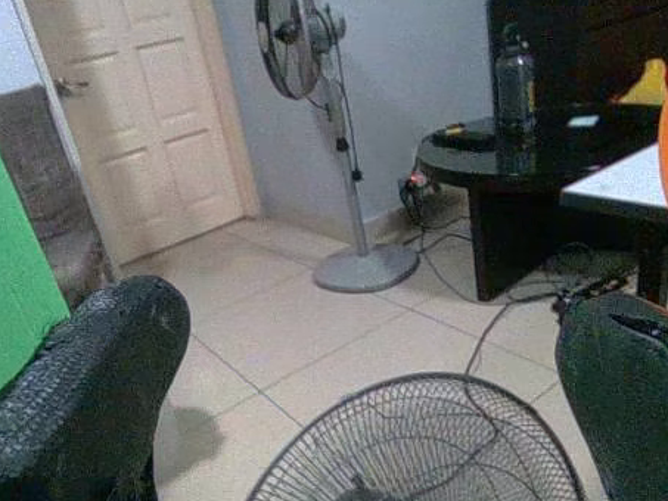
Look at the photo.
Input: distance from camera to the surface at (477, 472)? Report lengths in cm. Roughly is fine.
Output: 66 centimeters
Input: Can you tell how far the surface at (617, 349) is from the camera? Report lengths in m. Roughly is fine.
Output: 0.08 meters
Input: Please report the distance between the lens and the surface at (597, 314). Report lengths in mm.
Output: 90 millimeters
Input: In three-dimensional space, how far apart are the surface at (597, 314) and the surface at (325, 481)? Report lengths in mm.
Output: 583 millimeters
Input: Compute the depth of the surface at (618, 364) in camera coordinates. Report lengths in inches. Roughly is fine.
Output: 3 inches
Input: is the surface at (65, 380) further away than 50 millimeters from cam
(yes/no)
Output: Yes
